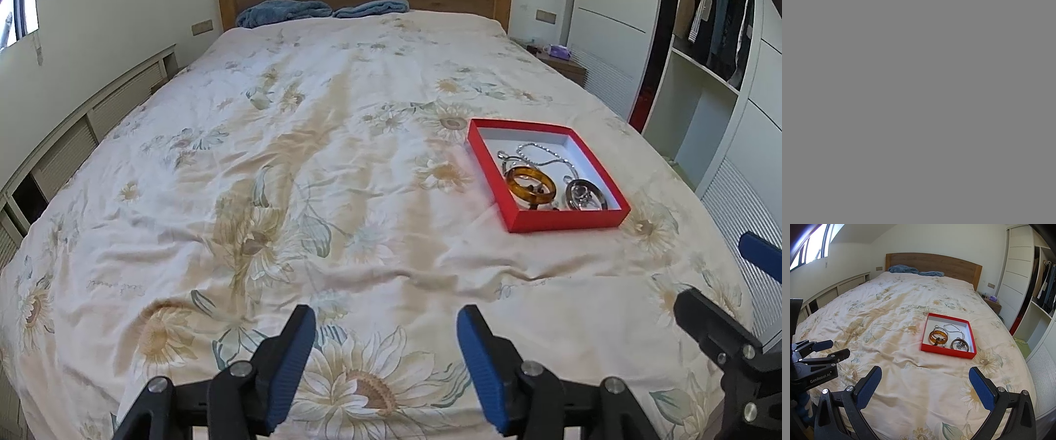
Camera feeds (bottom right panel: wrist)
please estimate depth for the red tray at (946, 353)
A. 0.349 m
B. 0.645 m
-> A. 0.349 m
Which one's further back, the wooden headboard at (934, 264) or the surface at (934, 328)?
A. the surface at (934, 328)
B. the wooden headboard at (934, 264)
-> B. the wooden headboard at (934, 264)
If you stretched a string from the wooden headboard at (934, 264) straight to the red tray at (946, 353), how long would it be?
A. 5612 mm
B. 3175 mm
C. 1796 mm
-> C. 1796 mm
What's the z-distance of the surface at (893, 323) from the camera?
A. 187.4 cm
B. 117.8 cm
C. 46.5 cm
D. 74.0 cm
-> C. 46.5 cm
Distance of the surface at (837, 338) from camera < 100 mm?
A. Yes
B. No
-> B. No
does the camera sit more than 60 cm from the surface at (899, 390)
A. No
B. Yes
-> A. No
